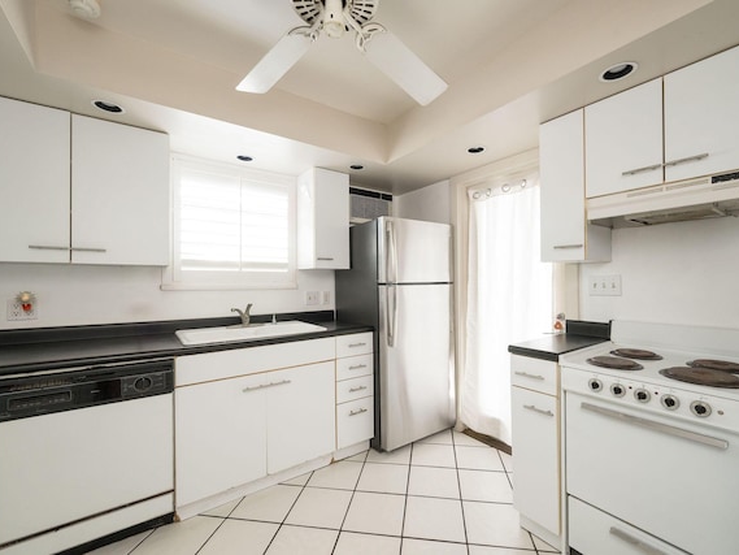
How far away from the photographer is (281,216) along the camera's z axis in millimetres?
2843

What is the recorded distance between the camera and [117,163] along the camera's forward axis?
6.26ft

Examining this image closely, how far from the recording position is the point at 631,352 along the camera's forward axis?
5.14 feet

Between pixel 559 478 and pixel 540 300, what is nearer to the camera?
pixel 559 478

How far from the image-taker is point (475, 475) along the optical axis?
84.0 inches

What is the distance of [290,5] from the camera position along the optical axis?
149 centimetres

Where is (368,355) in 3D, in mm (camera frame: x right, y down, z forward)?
(-3, 594, 2496)

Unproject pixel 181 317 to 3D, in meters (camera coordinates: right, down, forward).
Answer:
(-1.33, 0.29, 2.39)

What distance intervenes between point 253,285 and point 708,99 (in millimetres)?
2805

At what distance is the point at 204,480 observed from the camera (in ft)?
6.02

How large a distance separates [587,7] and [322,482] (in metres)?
2.84

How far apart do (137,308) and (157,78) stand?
140 centimetres

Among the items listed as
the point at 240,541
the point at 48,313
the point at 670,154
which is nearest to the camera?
the point at 670,154

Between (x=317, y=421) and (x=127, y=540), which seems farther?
(x=317, y=421)

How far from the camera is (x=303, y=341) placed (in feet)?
7.24

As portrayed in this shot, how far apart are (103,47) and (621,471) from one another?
2951mm

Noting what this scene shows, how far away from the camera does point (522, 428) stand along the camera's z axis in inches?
64.8

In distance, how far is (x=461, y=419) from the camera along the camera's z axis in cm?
276

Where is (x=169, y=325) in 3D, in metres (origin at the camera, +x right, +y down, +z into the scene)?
(-1.37, 0.33, 2.32)

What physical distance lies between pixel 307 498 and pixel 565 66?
2612 millimetres

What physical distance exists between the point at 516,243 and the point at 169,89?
234cm

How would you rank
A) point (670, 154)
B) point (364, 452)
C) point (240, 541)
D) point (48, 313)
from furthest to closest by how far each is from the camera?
point (364, 452)
point (48, 313)
point (240, 541)
point (670, 154)

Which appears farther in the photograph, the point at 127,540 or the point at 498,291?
the point at 498,291
